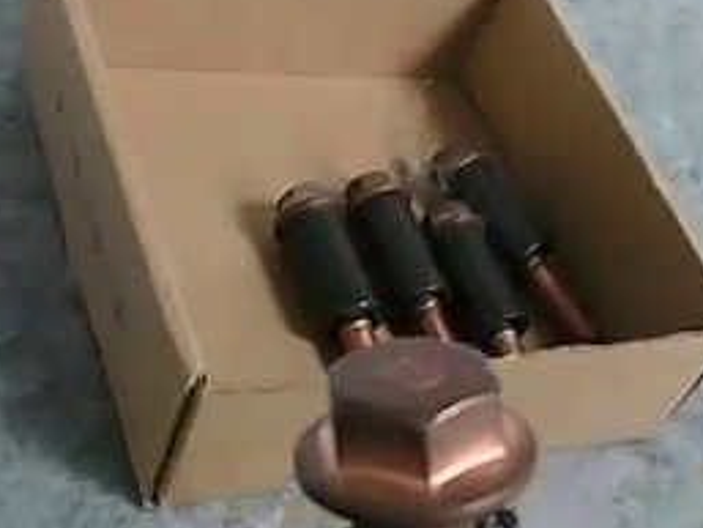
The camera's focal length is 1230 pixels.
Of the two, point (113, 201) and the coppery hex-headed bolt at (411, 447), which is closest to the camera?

coppery hex-headed bolt at (411, 447)

